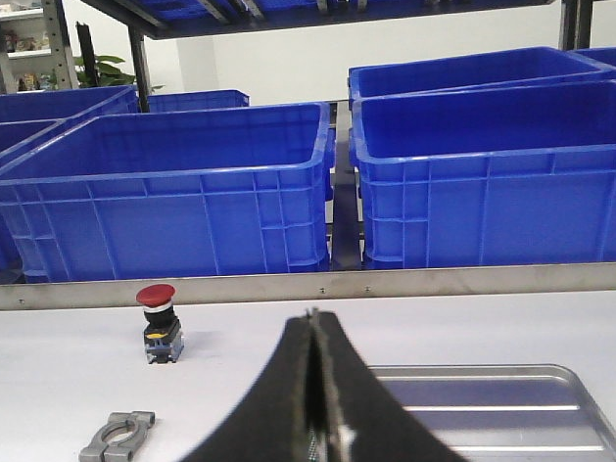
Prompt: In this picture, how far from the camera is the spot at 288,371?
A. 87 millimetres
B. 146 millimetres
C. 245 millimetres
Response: A

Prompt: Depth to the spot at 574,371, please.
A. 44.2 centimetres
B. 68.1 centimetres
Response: A

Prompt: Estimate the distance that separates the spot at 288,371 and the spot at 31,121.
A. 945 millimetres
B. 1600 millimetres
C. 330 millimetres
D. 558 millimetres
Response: A

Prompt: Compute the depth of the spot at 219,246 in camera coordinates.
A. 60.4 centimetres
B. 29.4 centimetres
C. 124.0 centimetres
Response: A

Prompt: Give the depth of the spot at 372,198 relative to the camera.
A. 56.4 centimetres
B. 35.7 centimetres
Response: A

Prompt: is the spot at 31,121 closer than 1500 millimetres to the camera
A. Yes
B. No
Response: A

